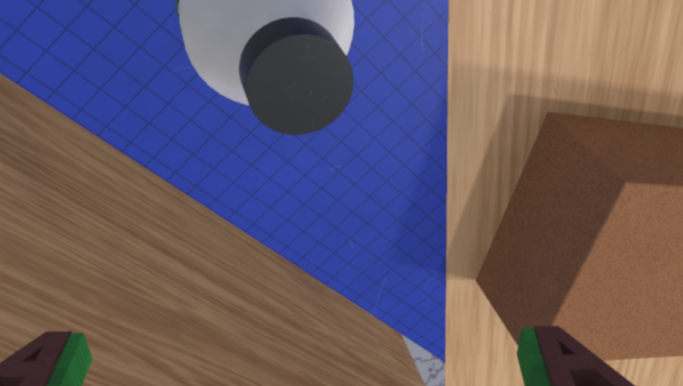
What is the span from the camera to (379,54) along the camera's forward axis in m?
0.349

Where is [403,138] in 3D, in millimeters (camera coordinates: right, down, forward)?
(35, -31, 382)

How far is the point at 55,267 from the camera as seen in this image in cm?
79.6

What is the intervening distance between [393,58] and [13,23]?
0.573ft

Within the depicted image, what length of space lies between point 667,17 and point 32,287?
661mm

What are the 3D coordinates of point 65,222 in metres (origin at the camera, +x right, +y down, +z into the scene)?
(-0.347, 0.038, 0.875)

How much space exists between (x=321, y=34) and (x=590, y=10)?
241 millimetres

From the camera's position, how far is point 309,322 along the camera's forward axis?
4.034ft

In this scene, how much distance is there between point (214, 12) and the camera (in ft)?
0.662

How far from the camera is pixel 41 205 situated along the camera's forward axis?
864mm

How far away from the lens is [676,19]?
0.387 metres

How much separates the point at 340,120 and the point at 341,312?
1.064 meters

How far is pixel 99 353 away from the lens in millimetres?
748

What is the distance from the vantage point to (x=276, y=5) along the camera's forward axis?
19.4cm

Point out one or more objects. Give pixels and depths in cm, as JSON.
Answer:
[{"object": "bottle", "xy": [268, 34], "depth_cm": 18.3}, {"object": "box", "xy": [653, 240], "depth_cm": 36.7}]
